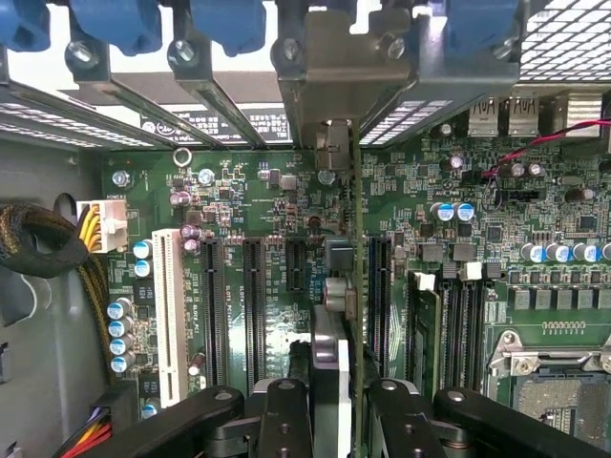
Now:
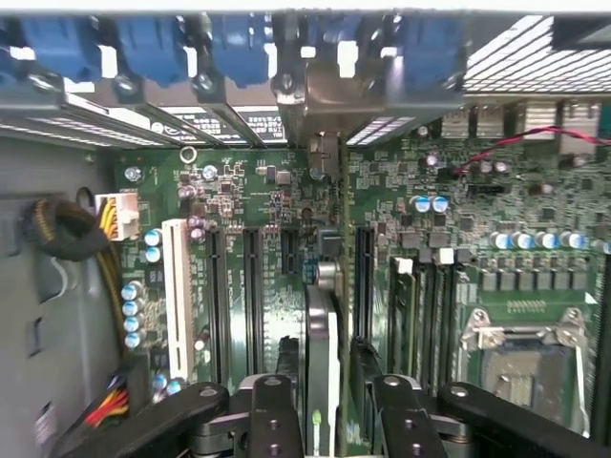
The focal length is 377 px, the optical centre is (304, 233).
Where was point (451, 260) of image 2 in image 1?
[478, 276]
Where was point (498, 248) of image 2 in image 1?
[532, 261]
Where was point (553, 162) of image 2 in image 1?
[593, 164]
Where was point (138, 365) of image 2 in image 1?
[126, 393]
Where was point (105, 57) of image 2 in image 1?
[55, 19]
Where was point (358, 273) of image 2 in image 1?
[372, 289]
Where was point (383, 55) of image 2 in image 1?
[415, 14]
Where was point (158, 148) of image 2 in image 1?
[148, 149]
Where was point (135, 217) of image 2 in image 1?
[122, 226]
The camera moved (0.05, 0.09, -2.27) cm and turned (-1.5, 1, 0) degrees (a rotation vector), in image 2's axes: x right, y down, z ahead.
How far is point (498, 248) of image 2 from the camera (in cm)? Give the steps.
In image 1: (532, 261)
Lens distortion: small
Corrected for the turn = (532, 261) rotated by (1.5, -1, 0) degrees = (523, 251)
Parallax in x = 523 − 498 = 25 px
Pixels from centre = 523 − 304 = 219 px
Depth = (focal length × move right − pixels from centre × move ahead) ÷ parallax = (377 × 0.05 − 219 × (-2.27)) ÷ 25 = (18.85 − (-497.13)) ÷ 25 = 515.98 ÷ 25 = 20.6 cm
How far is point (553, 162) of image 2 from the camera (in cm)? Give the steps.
In image 1: (593, 164)
Lens distortion: small
Corrected for the turn = (593, 164) rotated by (1.5, -1, 0) degrees = (584, 155)
Parallax in x = 584 − 553 = 31 px
Pixels from centre = 584 − 304 = 280 px
Depth = (focal length × move right − pixels from centre × move ahead) ÷ parallax = (377 × 0.05 − 280 × (-2.27)) ÷ 31 = (18.85 − (-635.6)) ÷ 31 = 654.45 ÷ 31 = 21.1 cm
